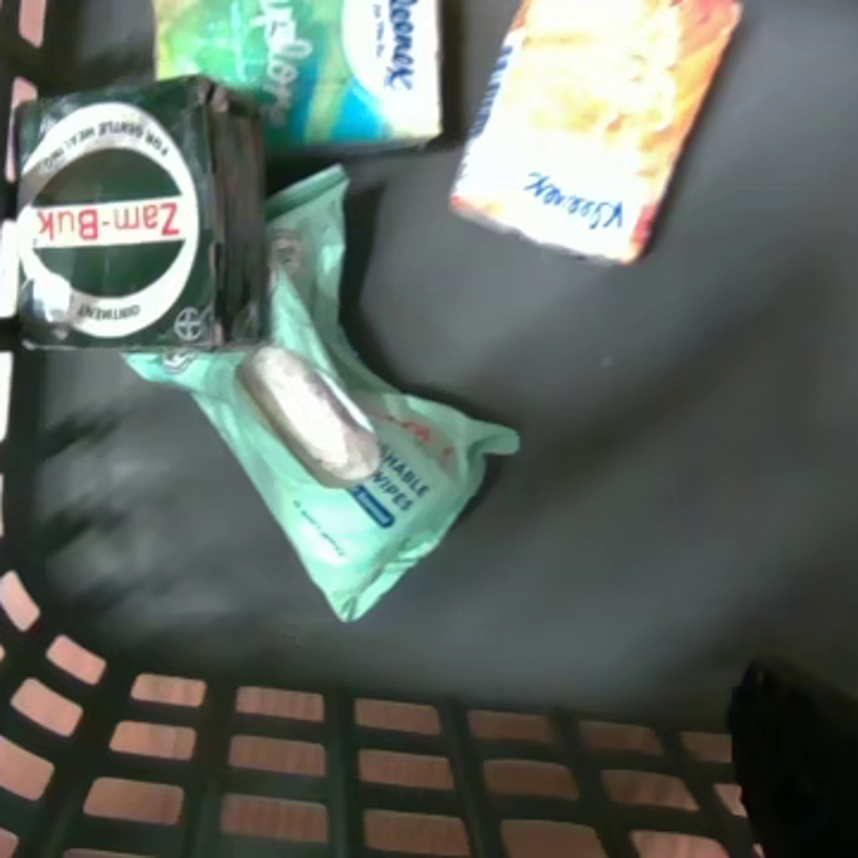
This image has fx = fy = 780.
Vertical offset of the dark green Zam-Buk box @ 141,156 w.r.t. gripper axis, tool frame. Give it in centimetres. Up 5.0 centimetres
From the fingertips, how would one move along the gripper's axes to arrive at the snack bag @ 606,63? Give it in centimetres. Right 6.6 centimetres, up 7.0 centimetres, forward 15.2 centimetres
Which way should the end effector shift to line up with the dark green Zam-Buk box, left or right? Left
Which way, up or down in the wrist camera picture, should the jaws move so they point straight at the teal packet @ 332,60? Up
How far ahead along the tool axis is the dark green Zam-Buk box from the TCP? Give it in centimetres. 12.1 centimetres
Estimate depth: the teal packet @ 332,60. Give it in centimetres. 19.8 centimetres
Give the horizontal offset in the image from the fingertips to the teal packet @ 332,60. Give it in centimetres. Left 0.6 centimetres
